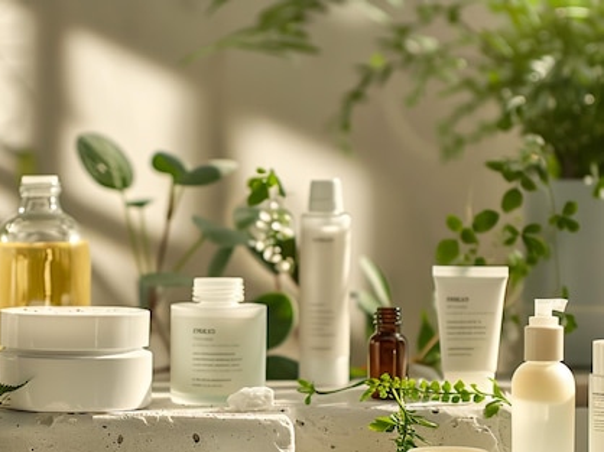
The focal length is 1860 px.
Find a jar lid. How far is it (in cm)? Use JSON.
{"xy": [74, 328], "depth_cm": 113.6}
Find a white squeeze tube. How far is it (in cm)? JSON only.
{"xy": [324, 288], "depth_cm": 127.3}
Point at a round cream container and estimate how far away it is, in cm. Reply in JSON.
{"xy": [75, 358], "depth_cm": 114.0}
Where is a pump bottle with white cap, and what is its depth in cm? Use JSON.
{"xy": [544, 412], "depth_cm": 115.3}
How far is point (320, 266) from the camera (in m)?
1.269
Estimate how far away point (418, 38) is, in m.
1.501
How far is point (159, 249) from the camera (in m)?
1.524
